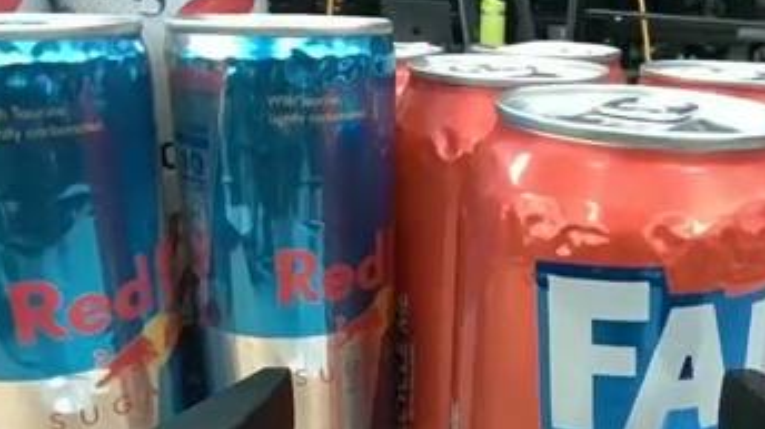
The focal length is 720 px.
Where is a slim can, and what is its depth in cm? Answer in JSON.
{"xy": [285, 98], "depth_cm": 14.8}
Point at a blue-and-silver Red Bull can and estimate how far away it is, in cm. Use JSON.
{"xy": [10, 101], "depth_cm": 13.1}
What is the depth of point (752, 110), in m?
0.130
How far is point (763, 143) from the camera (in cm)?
11.3
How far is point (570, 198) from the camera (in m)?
0.116
